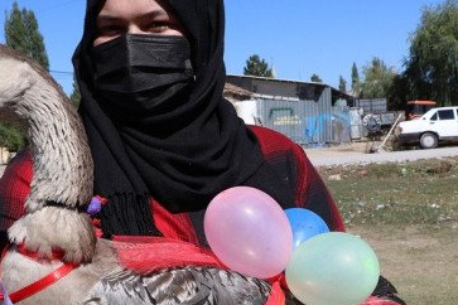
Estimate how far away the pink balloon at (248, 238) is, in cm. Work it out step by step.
Endpoints: (248, 187), (248, 276)
True span ≈ 23.5 cm
Apparent span = 276 − 187 = 89 px
Focal length ≈ 600 px
Distance from the camera = focal length × true span ÷ apparent span = 600 × 23.5 ÷ 89 = 158.4 cm
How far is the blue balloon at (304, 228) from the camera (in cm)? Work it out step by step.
Endpoints: (288, 208), (298, 246)
True span ≈ 11.5 cm
Apparent span = √((298 − 288)² + (246 − 208)²) = 39 px
Distance from the camera = focal length × true span ÷ apparent span = 600 × 11.5 ÷ 39 = 176.9 cm
